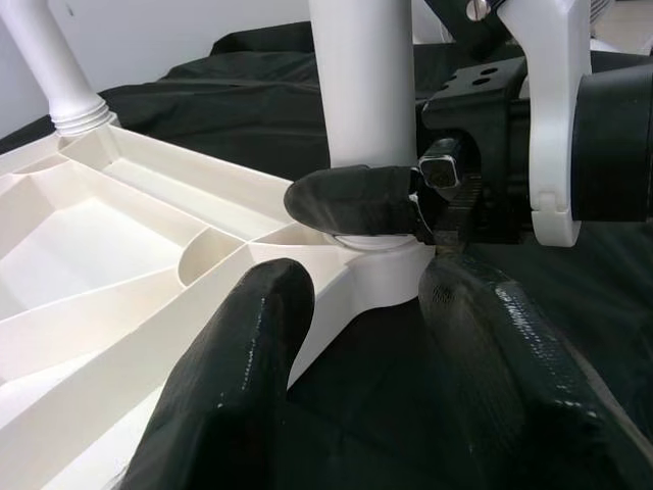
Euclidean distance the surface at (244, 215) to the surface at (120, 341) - 0.123 meters
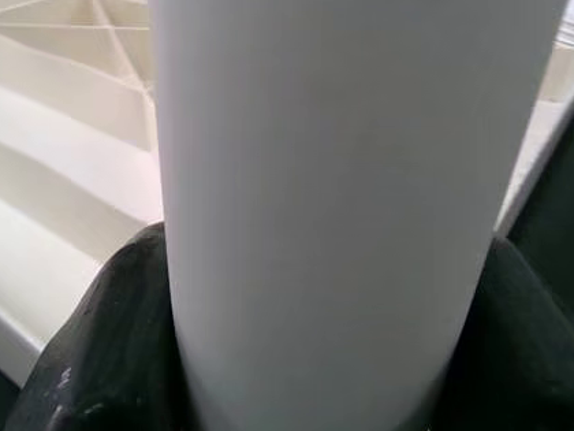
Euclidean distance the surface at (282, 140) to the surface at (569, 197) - 0.242 meters
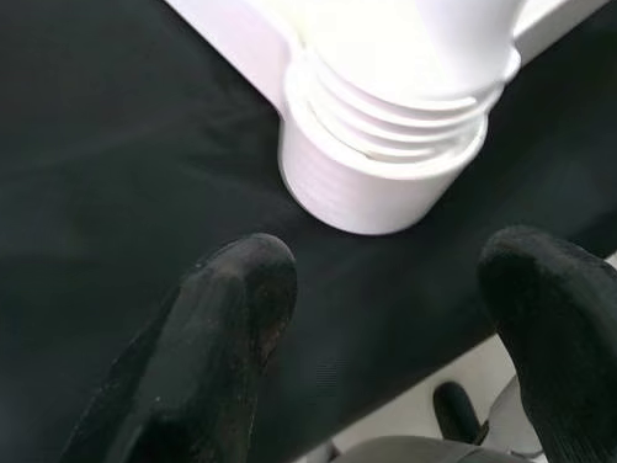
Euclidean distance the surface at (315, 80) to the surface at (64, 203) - 0.090 meters
